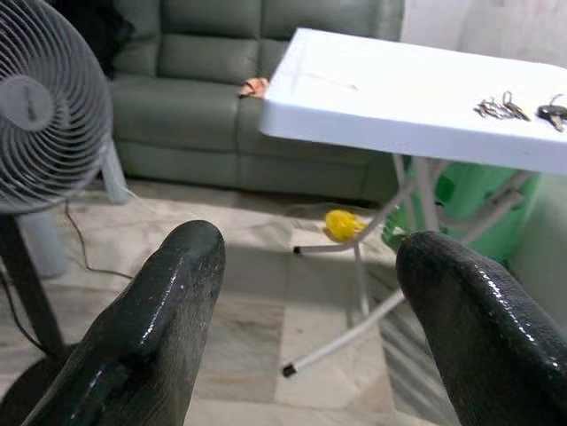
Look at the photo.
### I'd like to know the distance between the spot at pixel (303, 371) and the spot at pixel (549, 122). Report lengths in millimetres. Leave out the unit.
769

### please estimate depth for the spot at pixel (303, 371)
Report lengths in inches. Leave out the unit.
37.3

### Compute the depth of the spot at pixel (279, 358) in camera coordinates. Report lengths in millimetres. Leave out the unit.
969

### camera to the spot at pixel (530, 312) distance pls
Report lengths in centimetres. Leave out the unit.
6.2

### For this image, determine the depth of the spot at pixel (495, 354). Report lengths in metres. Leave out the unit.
0.062

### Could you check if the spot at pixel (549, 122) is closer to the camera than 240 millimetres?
Nope

